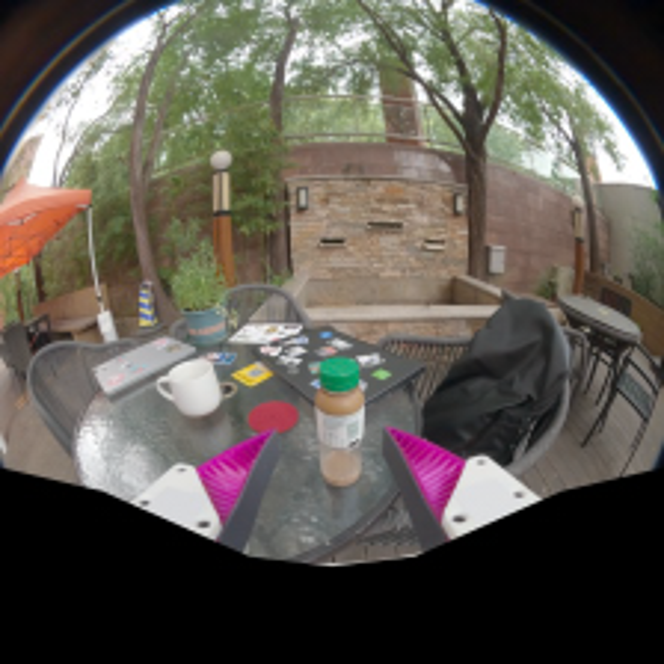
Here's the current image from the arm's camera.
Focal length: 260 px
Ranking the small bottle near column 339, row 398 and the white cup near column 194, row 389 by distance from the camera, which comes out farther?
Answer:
The white cup.
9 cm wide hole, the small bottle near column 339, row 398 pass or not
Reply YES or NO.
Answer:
YES.
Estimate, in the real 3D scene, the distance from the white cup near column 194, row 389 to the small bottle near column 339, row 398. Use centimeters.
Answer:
About 27.5 cm.
